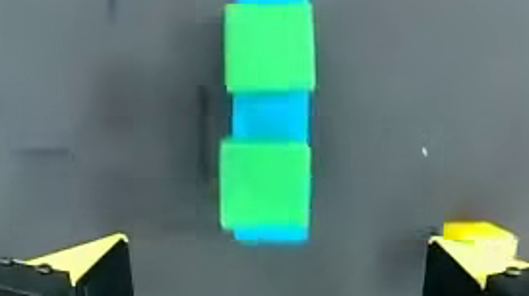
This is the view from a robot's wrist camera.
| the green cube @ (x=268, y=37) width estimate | 0.029m |
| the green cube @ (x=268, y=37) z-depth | 0.136m |
